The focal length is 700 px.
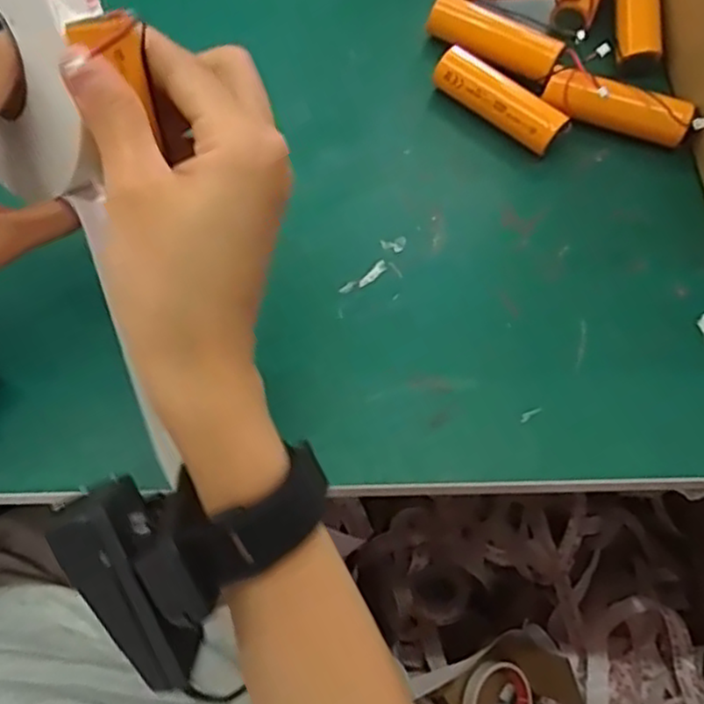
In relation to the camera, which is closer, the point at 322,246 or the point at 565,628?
the point at 322,246

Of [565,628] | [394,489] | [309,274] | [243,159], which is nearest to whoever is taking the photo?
[243,159]

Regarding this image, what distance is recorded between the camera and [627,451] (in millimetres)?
314

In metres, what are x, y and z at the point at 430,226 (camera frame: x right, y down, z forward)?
(0.038, -0.062, 0.355)

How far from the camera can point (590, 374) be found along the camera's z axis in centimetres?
32.8

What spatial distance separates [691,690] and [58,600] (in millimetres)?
658

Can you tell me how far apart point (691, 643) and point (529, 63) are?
0.656m

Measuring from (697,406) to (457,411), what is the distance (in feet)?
0.354

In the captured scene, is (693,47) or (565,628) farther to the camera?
(565,628)

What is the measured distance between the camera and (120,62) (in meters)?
0.221

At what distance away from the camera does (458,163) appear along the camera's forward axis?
0.370 metres

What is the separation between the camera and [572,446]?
31.4 centimetres

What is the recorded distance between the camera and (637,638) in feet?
2.489

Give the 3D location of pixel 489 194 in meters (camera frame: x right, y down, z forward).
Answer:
(0.069, -0.080, 0.363)

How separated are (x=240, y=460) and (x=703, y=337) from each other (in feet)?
0.766

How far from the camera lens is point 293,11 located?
404 millimetres

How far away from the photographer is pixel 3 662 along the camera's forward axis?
392 mm

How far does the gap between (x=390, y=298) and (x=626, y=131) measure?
15.0cm

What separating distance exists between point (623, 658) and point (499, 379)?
580 millimetres

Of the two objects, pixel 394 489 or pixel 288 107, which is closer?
pixel 394 489

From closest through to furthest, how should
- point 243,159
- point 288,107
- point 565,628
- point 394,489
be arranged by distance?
point 243,159 < point 394,489 < point 288,107 < point 565,628

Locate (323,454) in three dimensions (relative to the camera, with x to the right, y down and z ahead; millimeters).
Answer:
(-13, 46, 306)

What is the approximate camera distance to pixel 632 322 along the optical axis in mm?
340
